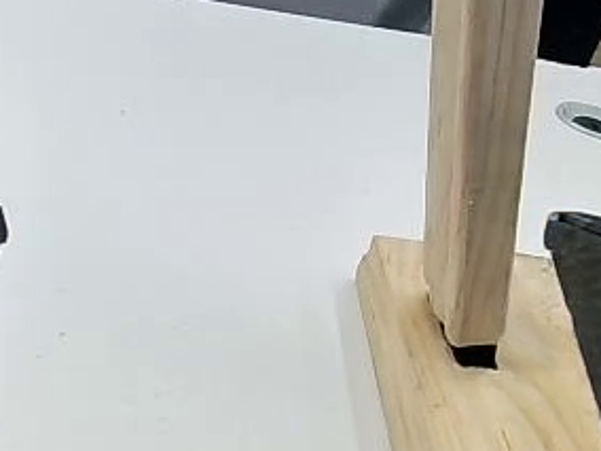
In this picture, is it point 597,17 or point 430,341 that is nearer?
point 597,17

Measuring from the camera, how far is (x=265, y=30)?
1.633ft

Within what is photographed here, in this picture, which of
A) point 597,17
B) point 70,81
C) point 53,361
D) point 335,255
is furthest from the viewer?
point 70,81

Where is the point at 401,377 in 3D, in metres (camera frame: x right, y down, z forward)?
(0.034, 0.051, 0.218)

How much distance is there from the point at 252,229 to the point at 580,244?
220mm

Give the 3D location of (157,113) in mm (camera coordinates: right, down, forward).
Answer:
(-84, -66, 371)

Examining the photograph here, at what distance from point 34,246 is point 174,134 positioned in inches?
4.56

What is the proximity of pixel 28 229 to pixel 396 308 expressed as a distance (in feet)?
0.518

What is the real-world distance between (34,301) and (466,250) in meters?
0.158

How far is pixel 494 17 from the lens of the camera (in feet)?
0.538

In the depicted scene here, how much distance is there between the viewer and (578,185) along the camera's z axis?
397 millimetres

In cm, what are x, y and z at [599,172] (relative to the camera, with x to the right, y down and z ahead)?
(19.3, -3.5, 41.6)

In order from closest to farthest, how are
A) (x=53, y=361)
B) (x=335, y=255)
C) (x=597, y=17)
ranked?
(x=597, y=17)
(x=53, y=361)
(x=335, y=255)

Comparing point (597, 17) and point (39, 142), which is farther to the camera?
point (39, 142)

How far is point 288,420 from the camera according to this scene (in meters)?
0.221

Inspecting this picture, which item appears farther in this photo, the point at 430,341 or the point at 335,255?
the point at 335,255

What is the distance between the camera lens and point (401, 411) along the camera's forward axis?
0.213m

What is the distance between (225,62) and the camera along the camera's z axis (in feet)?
1.443

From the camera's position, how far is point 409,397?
0.211 metres

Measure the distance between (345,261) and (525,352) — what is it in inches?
3.70

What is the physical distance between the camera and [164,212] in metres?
0.300

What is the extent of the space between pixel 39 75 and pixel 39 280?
180 millimetres

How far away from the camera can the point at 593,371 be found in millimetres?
89
